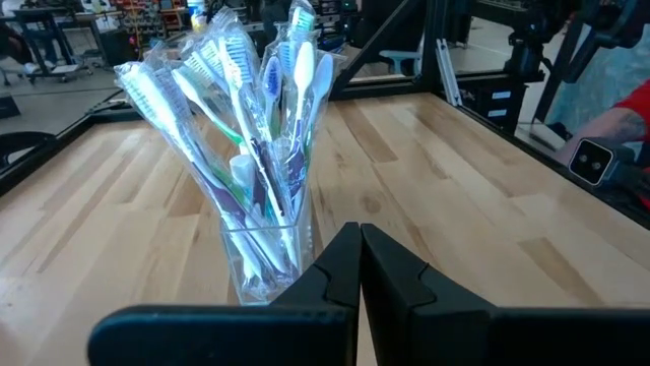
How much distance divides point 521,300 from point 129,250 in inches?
13.03

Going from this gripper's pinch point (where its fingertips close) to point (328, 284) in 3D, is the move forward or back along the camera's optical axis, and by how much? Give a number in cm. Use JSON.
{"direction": "back", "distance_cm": 4.4}

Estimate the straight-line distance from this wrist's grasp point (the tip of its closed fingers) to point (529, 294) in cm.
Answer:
20.3

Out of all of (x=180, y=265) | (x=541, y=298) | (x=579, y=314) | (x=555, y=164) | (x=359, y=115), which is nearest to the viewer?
(x=579, y=314)

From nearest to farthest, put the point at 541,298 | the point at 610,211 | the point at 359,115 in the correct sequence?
1. the point at 541,298
2. the point at 610,211
3. the point at 359,115

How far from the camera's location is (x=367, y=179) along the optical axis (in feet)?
1.258

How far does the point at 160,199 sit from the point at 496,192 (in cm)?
36.8

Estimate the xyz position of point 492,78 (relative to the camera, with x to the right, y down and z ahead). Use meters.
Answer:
(0.378, -0.245, 0.748)

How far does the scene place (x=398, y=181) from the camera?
0.377 metres

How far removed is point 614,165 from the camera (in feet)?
1.148

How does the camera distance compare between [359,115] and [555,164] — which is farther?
[359,115]

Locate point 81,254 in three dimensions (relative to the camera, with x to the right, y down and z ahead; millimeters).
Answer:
(-226, 63, 299)

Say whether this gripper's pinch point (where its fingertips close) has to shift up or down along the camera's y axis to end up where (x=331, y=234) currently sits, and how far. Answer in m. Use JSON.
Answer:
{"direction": "down", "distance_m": 0.026}

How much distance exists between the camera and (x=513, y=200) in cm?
33.7

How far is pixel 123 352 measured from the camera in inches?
1.44

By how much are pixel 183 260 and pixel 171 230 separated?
50 millimetres

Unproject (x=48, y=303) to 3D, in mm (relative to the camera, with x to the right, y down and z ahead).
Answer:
(-219, 92, 255)

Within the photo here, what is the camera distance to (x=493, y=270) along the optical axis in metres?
0.262

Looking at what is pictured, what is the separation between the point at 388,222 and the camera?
1.048 ft

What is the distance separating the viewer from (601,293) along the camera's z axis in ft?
0.788

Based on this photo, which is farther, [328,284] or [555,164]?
[555,164]

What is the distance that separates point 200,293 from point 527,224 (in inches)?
11.65

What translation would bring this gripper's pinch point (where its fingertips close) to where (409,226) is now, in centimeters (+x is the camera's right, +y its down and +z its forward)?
(6.8, 1.9, 20.3)

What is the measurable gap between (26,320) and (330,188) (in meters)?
0.278

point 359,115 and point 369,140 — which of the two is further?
point 359,115

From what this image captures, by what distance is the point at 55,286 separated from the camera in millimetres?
270

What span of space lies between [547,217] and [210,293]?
31.4 centimetres
